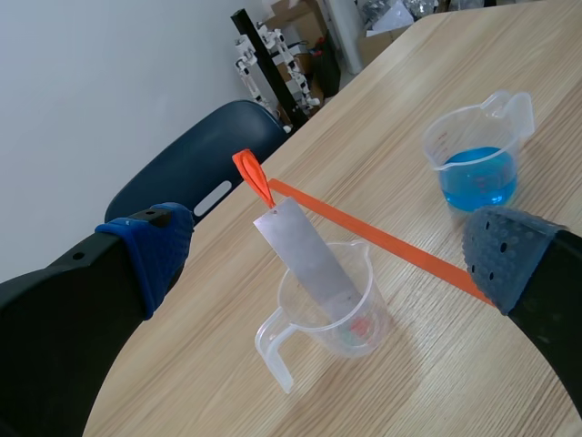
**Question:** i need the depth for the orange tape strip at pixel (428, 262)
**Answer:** Somewhere near 38.4 cm.

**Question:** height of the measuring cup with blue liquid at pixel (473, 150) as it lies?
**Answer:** It stands 8.3 cm high.

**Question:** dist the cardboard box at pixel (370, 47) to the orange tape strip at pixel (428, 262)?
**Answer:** Estimated: 234.9 cm.

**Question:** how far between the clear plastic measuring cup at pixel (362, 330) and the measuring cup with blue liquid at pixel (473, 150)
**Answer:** Close to 25.5 cm.

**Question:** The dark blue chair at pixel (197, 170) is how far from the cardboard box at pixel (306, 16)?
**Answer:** That's roughly 194.0 cm.

